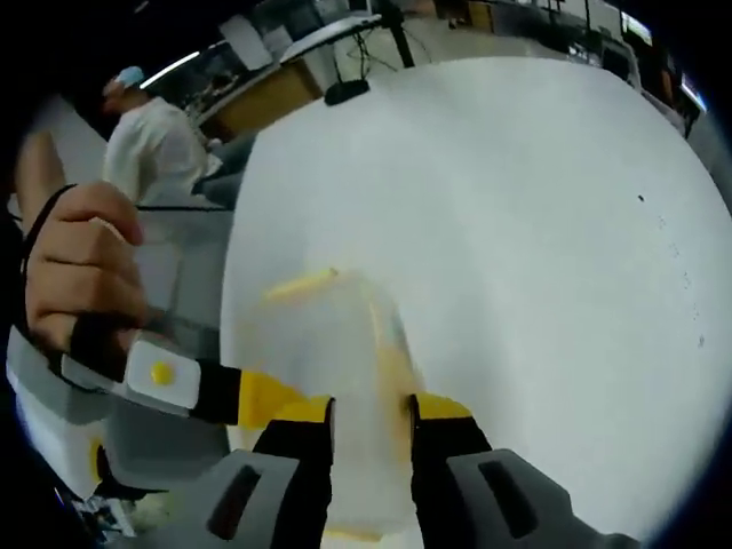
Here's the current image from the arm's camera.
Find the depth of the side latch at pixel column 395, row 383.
Around 0.187 m.

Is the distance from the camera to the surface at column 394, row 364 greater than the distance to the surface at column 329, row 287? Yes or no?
No

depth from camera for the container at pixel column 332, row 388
Roughly 0.202 m.

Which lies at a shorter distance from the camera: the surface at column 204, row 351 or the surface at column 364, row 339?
I'd say the surface at column 364, row 339.

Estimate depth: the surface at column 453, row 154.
Somewhere near 0.254 m.

